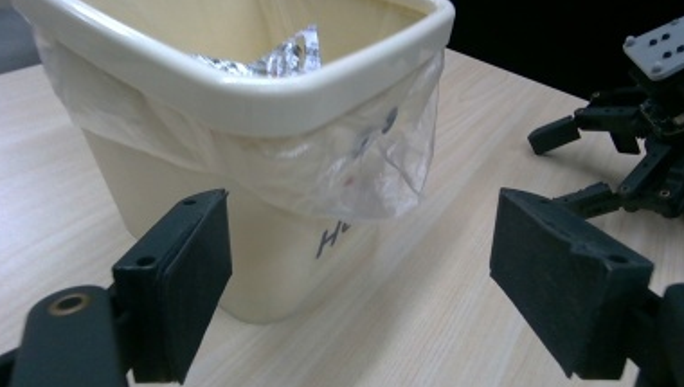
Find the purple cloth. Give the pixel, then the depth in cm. can't see any purple cloth
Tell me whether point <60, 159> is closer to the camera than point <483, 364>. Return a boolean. false
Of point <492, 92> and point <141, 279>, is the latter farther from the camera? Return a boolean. false
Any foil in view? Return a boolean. true
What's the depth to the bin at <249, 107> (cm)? 11.0 cm
